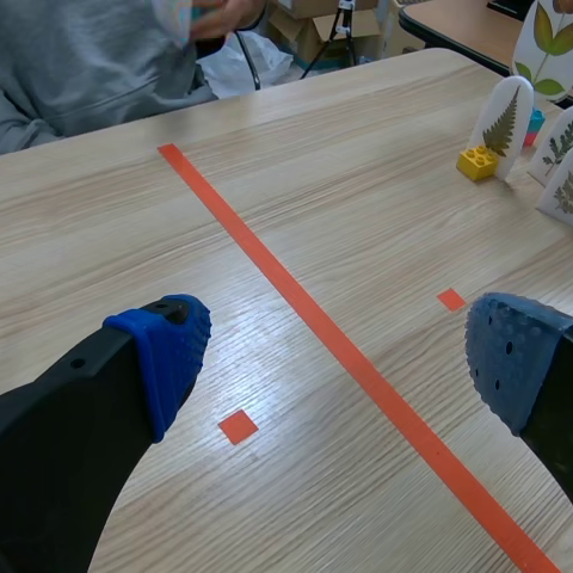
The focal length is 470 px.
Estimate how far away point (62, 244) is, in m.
0.415
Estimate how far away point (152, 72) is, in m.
0.679
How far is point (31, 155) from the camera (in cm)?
49.0
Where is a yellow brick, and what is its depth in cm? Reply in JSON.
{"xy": [479, 161], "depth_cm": 52.6}
